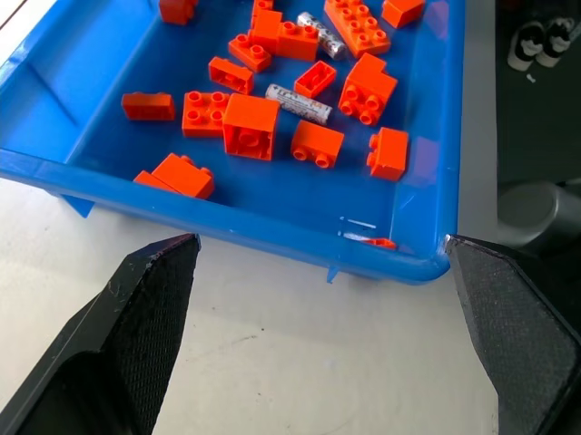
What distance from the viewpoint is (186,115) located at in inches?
8.58

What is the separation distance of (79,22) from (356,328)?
22.9cm

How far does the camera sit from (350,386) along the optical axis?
0.590 ft

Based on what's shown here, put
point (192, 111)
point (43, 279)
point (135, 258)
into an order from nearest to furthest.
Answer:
point (135, 258) < point (43, 279) < point (192, 111)

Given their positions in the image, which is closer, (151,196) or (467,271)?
(467,271)

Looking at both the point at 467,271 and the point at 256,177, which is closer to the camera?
the point at 467,271

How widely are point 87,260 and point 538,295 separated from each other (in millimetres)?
201

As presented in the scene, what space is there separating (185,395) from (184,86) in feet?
0.632

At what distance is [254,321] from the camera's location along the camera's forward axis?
0.190m

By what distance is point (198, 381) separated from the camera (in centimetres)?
17.4

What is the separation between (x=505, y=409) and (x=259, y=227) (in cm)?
10.5

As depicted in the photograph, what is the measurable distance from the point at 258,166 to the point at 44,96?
0.395ft

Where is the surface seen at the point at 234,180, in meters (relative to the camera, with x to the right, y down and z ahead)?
(-0.034, -0.024, 0.218)

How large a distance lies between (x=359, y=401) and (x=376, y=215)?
10.4 cm

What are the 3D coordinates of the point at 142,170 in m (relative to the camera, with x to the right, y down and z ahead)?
(-0.083, -0.028, 0.199)

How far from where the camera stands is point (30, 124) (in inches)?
7.12

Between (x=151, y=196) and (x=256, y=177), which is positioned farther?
(x=256, y=177)

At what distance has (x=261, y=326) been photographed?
18.9 centimetres

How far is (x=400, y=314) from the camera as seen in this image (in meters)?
0.198

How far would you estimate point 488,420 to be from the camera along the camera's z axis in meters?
0.180

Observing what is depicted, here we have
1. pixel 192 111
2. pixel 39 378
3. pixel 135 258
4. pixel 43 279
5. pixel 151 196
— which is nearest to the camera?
pixel 39 378

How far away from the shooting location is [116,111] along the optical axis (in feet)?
0.743

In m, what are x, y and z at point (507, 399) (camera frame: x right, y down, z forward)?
(0.043, 0.036, 0.070)
